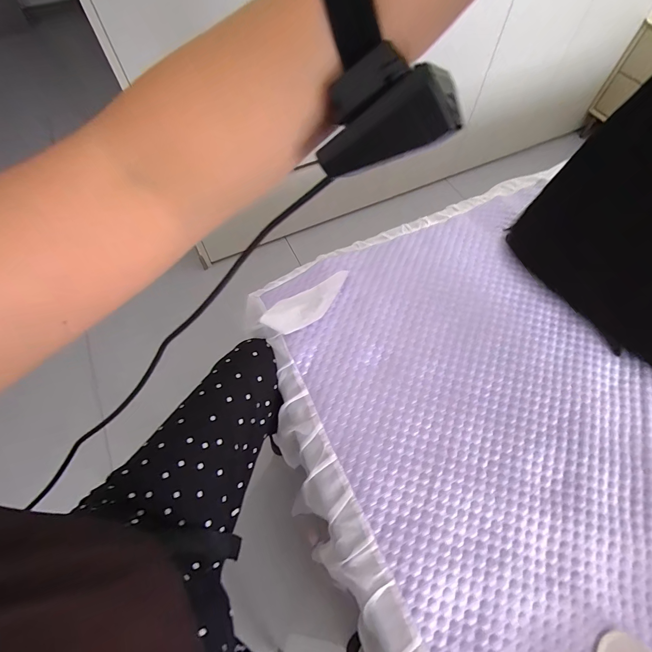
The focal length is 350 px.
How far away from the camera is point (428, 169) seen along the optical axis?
1.564 meters

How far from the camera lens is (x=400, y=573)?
48.9cm

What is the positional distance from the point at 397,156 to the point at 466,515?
52.9 centimetres

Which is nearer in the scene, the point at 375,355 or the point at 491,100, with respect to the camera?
the point at 375,355

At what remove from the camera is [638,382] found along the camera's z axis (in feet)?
2.105

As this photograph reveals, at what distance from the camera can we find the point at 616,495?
54.7 cm

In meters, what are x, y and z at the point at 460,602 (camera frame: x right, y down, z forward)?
(0.181, 0.371, 0.470)

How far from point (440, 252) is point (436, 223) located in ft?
0.327

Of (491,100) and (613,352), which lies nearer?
(613,352)

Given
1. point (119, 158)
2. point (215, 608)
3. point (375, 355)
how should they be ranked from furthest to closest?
point (375, 355)
point (215, 608)
point (119, 158)

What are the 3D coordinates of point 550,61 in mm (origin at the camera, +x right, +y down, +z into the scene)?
(813, -960, 1271)

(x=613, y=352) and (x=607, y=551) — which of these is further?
(x=613, y=352)

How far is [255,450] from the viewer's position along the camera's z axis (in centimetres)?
60.5

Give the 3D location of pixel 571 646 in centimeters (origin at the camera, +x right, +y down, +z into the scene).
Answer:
(31.8, 41.5, 45.3)

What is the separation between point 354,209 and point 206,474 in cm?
132.4

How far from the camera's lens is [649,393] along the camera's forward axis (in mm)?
630

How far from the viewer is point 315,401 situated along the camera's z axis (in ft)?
2.005

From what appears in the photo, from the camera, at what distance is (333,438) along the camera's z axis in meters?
0.578

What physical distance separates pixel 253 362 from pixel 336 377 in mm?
153

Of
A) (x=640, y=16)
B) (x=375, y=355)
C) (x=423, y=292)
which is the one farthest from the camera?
(x=640, y=16)

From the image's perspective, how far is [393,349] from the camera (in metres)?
0.651

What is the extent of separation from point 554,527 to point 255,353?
54.5 cm

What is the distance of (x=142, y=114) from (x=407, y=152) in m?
0.137
